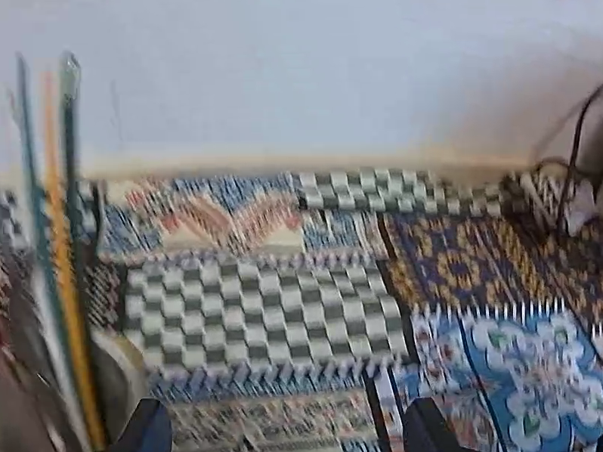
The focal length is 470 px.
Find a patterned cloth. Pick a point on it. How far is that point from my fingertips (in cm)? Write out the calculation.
Where the fingertips would meet: at (287, 412), depth ≈ 13.1 cm
Patterned cloth: at (221, 214), depth ≈ 38.2 cm
Ahead = object depth − fingertip depth = 38.2 − 13.1 = 25.1 cm
Right of the fingertips ≈ -5.5 cm
Down from the fingertips ≈ -9.9 cm
Total distance = √(ahead² + right² + down²) = √(25.1² + (-5.5)² + (-9.9)²) = 27.5 cm
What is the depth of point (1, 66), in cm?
28.5
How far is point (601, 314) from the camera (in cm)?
37.8
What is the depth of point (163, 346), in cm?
31.5
